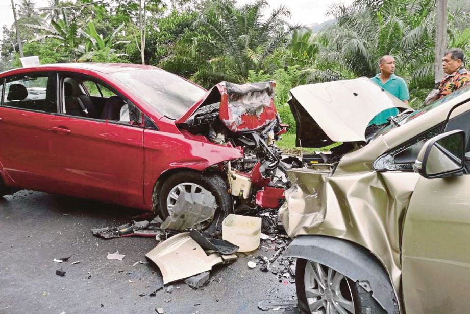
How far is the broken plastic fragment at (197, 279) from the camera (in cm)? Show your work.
Edge pixels: (184, 282), (210, 273)
Real size ≈ 24.0 cm
Apparent size = sqrt((210 - 184)^2 + (282 - 273)^2) = 28 px
Focal length ≈ 370 px
Distance from the camera = focal length * real size / apparent size = 370 * 24.0 / 28 = 317.1 cm
